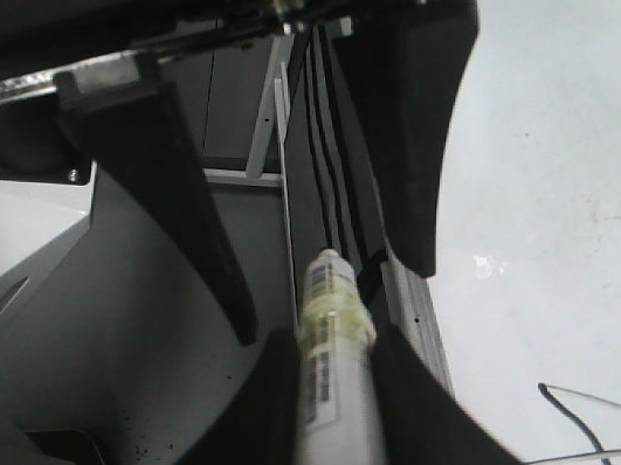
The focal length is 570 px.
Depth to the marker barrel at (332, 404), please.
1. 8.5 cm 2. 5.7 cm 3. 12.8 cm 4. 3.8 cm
1
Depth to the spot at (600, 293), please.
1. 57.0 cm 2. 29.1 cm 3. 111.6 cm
2
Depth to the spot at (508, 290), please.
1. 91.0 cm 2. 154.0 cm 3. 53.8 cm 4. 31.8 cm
4
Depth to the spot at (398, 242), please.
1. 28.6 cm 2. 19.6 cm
2
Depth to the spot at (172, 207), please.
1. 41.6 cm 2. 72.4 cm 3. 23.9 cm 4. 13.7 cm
4
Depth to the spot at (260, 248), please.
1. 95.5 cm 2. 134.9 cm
2
